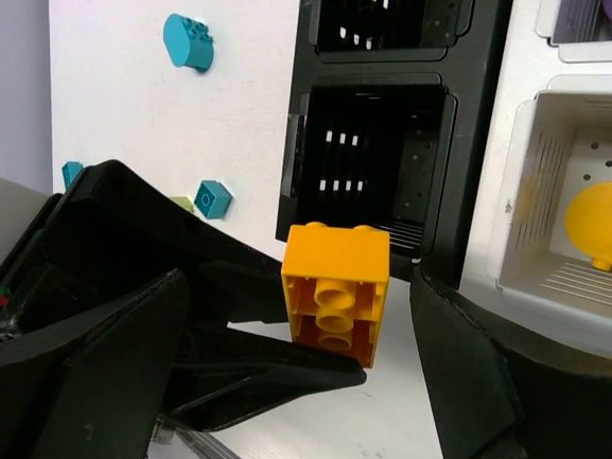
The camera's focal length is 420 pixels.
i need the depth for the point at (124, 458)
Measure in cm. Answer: ~10.1 centimeters.
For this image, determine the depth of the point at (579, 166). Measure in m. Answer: ~0.229 meters.
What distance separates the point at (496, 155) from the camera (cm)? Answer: ~15.9 centimeters.
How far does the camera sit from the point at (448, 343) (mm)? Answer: ~107 millimeters.
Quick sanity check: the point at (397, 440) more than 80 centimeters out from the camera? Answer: No.
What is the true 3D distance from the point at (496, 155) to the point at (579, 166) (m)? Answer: ~0.106 meters.
